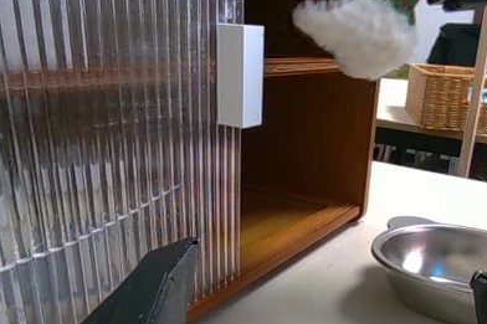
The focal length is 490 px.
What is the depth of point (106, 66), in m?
0.228
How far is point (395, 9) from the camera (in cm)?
33.2
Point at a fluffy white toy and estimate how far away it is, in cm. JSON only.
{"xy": [360, 21], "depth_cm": 32.7}
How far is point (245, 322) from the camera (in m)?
0.338
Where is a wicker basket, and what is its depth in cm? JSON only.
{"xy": [437, 96], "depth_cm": 104.7}
